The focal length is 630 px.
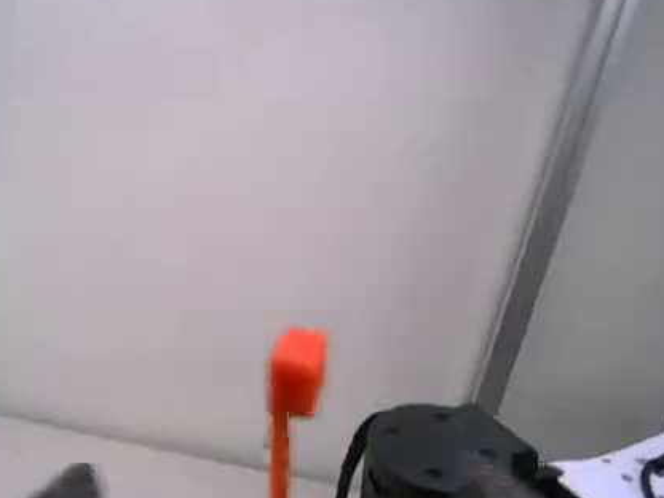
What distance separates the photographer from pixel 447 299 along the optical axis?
0.968m

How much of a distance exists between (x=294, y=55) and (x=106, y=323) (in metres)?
0.502

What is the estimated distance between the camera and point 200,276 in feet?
3.106

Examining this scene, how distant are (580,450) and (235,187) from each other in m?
0.701

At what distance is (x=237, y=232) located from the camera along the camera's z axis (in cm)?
93.0

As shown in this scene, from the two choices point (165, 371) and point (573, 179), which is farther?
point (165, 371)

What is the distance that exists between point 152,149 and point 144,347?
0.316 meters

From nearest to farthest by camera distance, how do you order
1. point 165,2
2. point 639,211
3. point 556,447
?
point 165,2 < point 639,211 < point 556,447

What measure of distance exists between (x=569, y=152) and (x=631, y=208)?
0.133 metres

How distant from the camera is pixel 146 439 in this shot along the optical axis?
3.347ft

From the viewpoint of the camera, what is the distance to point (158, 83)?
2.859 feet

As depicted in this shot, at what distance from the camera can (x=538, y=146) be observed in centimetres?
91.0

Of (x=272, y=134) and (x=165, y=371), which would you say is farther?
(x=165, y=371)

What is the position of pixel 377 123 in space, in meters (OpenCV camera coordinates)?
(0.063, -0.177, 0.895)

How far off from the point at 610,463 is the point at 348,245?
59.9 centimetres

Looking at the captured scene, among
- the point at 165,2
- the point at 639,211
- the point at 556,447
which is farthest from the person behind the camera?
the point at 556,447

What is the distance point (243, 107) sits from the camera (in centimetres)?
88.4

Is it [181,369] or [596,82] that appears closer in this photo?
[596,82]

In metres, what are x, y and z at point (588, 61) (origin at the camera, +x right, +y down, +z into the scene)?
(0.334, -0.245, 0.850)

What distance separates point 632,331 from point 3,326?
38.80 inches

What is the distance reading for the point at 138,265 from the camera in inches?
36.98

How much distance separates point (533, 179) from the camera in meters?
0.923

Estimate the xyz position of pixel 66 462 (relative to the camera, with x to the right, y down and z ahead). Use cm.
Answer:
(-41.2, 33.1, 92.5)
